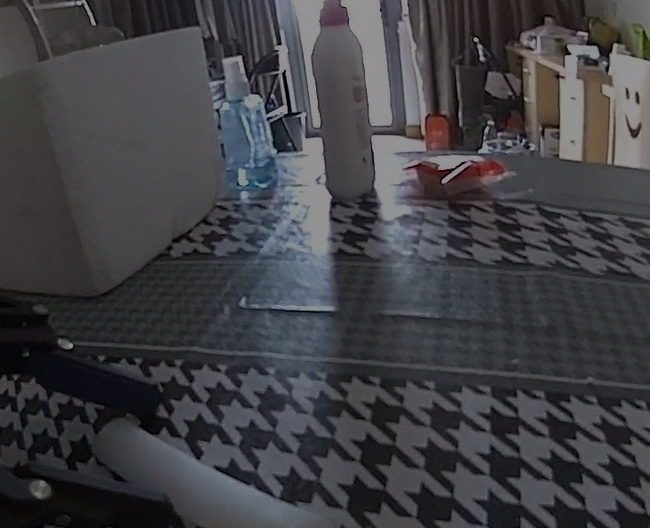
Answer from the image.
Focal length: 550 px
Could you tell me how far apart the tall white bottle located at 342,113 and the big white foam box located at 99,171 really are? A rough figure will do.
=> Roughly 198 mm in a straight line.
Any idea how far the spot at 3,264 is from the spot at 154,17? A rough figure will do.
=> About 4046 mm.
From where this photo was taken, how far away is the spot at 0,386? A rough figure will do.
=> Roughly 260 mm.
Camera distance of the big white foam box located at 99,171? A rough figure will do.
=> I'd estimate 328 mm.
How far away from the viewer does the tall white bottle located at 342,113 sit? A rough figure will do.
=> Maybe 433 mm.
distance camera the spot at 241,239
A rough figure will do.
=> Looks like 406 mm.
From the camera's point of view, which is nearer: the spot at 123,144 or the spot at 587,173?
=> The spot at 123,144 is nearer.
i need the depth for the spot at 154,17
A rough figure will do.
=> Its depth is about 3769 mm.
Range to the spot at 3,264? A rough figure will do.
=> It's about 364 mm away.
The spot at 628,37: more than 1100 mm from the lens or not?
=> yes
